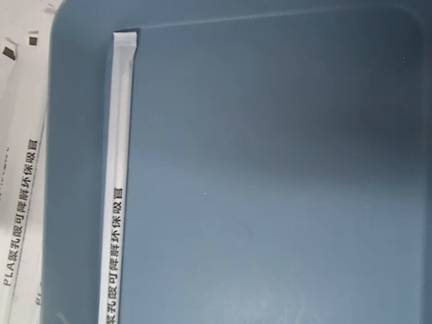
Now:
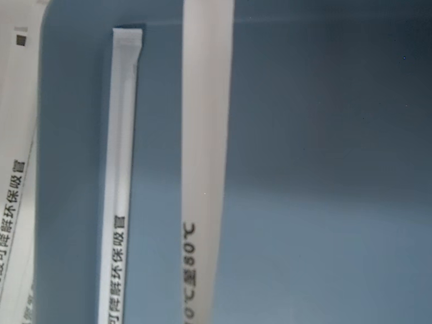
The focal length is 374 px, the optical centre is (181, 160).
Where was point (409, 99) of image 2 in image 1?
[358, 79]
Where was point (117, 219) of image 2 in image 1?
[116, 191]
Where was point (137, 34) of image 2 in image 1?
[133, 36]
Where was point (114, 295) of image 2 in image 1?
[113, 256]
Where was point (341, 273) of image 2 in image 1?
[303, 233]
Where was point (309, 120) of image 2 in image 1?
[273, 102]
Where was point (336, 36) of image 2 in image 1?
[294, 29]
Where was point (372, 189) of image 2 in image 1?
[328, 158]
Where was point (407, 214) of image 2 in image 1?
[360, 179]
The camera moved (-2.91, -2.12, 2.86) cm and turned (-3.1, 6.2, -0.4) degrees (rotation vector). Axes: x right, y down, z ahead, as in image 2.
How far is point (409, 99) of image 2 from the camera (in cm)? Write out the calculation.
Match in image 1: (358, 79)
Lens distortion: small, but non-square pixels can throw off triangulation
Depth ≈ 15.2 cm
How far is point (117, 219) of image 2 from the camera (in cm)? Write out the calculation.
Match in image 1: (116, 191)
Lens distortion: small, but non-square pixels can throw off triangulation
Depth ≈ 17.9 cm
